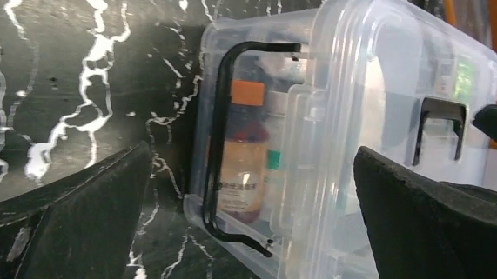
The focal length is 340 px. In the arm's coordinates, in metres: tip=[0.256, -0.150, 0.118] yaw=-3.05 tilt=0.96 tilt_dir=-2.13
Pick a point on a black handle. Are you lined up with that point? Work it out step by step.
Black handle: at (222, 99)
Spot straight below the gripper: (149, 119)
Offset right in the picture ≈ 0.010 m
Offset up in the picture ≈ 0.019 m
Picture right, in the arm's axes = (cos(yaw), sin(yaw)) = (cos(-3.05), sin(-3.05)) = (-0.996, -0.091)
Picture up, in the arm's axes = (-sin(yaw), cos(yaw)) = (0.091, -0.996)
Move = offset right × picture right + offset up × picture up = 0.010 × (-0.996, -0.091) + 0.019 × (0.091, -0.996) = (-0.008, -0.020) m
Goal = tip + move = (0.256, -0.150) + (-0.008, -0.020) = (0.248, -0.170) m
Length of the move = √((-0.008)² + (-0.020)²) = 0.022 m
Lined up (within 0.02 m)? 0.022 ≥ 0.02, so no
